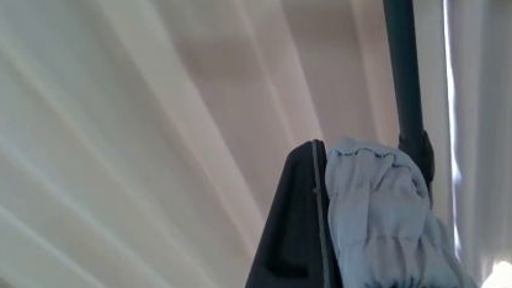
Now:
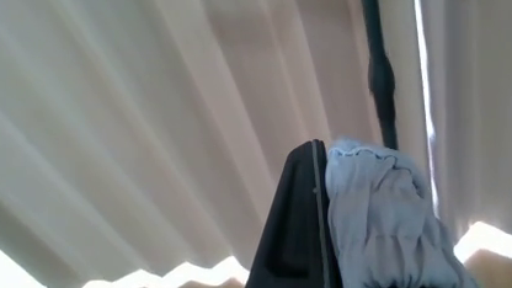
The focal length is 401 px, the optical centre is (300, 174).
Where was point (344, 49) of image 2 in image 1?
[350, 81]
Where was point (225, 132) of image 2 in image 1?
[208, 175]
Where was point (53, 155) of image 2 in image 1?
[7, 202]
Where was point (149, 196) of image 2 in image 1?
[124, 242]
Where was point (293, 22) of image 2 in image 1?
[286, 50]
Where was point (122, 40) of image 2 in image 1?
[71, 75]
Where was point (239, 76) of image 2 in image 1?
[220, 114]
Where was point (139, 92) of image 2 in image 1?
[100, 134]
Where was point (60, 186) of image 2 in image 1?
[21, 233]
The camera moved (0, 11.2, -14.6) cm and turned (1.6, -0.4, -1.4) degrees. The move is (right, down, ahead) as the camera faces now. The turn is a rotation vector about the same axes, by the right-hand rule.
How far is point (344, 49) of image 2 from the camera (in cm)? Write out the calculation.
In image 1: (350, 81)
Lens distortion: small
Corrected for the turn = (350, 81) rotated by (-1.6, 0.4, 1.4) degrees = (355, 94)
Disparity in y = 94 - 49 = 45 px
Pixels from centre = 94 - 174 = -80 px
Depth = (focal length × move down - pixels from centre × move ahead) / disparity = (401 × 11.2 - (-80) × (-14.6)) / 45 = (4491.2 - 1168) / 45 = 3323.2 / 45 = 73.8 cm
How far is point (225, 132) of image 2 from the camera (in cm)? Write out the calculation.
In image 1: (208, 175)
Lens distortion: small
Corrected for the turn = (208, 175) rotated by (-1.6, 0.4, 1.4) degrees = (211, 184)
Disparity in y = 184 - 132 = 52 px
Pixels from centre = 184 - 174 = 10 px
Depth = (focal length × move down - pixels from centre × move ahead) / disparity = (401 × 11.2 - 10 × (-14.6)) / 52 = (4491.2 - (-146)) / 52 = 4637.2 / 52 = 89.2 cm
